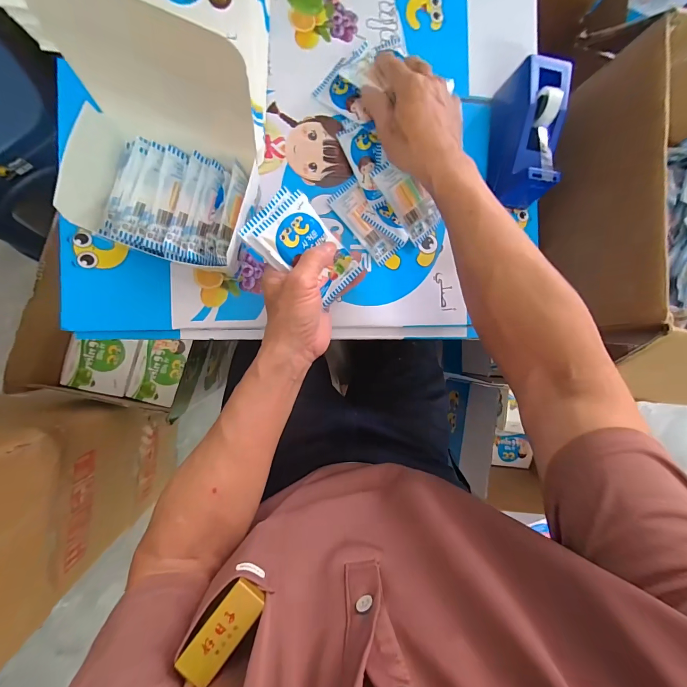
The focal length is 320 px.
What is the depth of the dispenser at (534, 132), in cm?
39.8
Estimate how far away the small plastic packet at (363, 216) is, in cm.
39.9
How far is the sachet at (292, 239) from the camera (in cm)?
32.7
